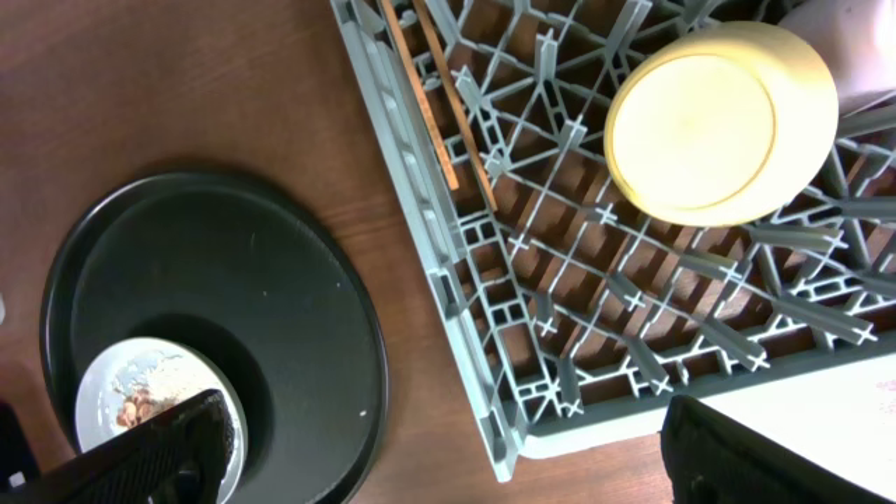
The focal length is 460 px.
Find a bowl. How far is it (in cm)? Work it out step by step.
Position in the image: (700, 119)
Edges: (679, 40), (766, 214)
Apparent size = √((766 - 679)² + (214 - 40)²) = 195 px
Real size ≈ 10.4 cm
Depth = focal length · real size / apparent size = 460 · 10.4 / 195 = 24.5 cm
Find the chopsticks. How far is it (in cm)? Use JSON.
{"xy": [430, 118], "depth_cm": 34.5}
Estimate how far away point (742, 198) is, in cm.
23.6
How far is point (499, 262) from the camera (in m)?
0.365
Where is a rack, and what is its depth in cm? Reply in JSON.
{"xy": [588, 280], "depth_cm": 35.5}
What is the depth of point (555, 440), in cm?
35.0
